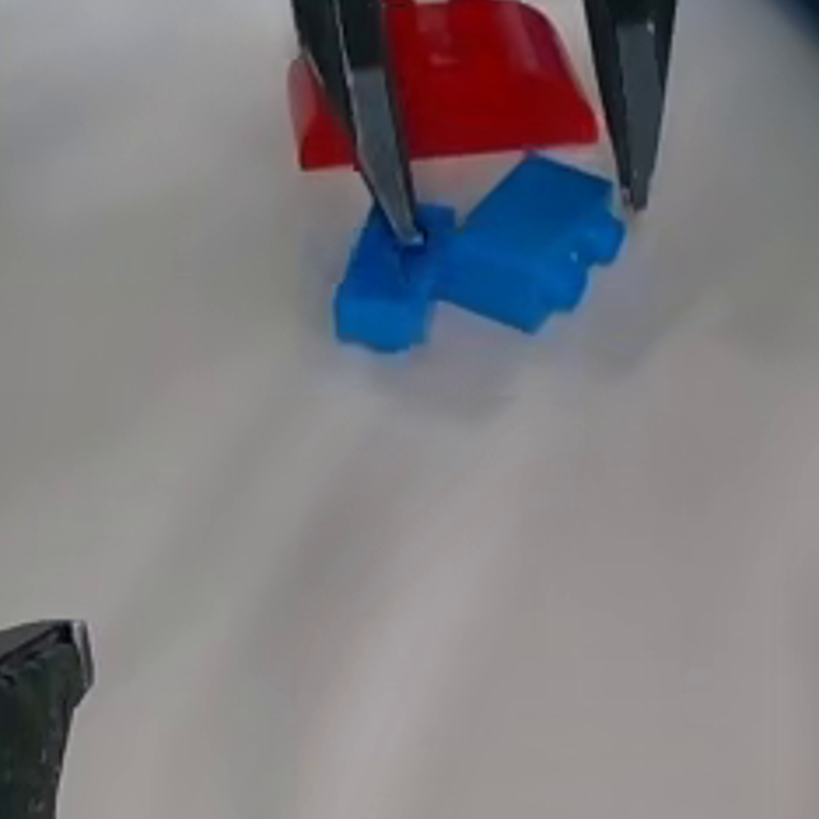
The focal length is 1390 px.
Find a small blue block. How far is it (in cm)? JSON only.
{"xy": [516, 267], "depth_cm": 24.6}
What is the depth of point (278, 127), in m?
0.29
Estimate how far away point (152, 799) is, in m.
0.19
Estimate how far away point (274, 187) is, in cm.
28.0
